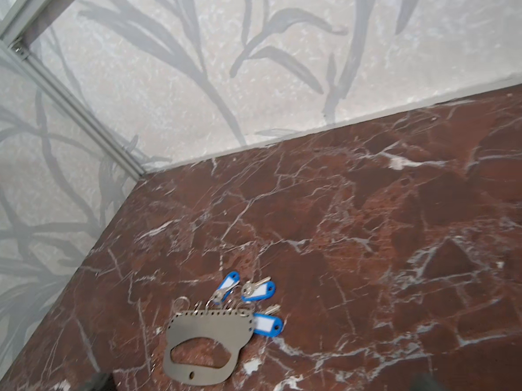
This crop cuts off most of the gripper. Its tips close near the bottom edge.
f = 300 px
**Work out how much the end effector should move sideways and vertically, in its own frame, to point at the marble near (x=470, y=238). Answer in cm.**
Move 20.7 centimeters to the right and 5.9 centimeters down.

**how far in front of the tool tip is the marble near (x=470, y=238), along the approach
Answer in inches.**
7.2 inches along the approach axis.

